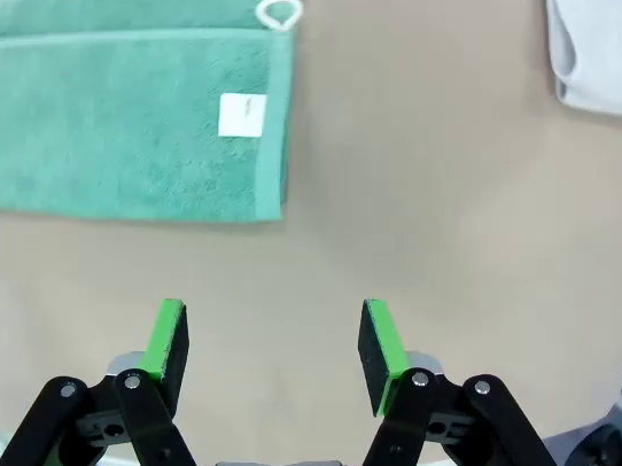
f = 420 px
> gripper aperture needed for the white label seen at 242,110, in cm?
3.3 cm
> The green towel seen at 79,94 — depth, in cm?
31.3 cm from the camera.
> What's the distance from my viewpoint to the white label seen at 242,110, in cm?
About 30.8 cm.
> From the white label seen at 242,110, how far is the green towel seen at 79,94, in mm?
137 mm or so.
